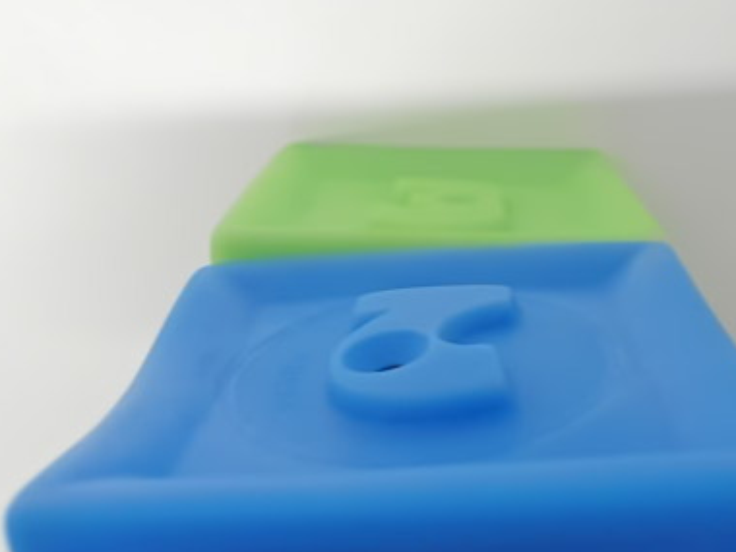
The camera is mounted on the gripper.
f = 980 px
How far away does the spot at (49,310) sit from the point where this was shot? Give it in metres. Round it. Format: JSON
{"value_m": 0.18}

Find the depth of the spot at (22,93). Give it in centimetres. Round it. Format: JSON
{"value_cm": 16}

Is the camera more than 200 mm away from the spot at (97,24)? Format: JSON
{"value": false}

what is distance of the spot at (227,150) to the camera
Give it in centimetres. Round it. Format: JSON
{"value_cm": 16}

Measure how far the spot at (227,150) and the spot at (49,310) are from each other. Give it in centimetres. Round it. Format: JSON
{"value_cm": 4}

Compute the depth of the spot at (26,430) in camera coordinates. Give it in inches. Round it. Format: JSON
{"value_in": 7}

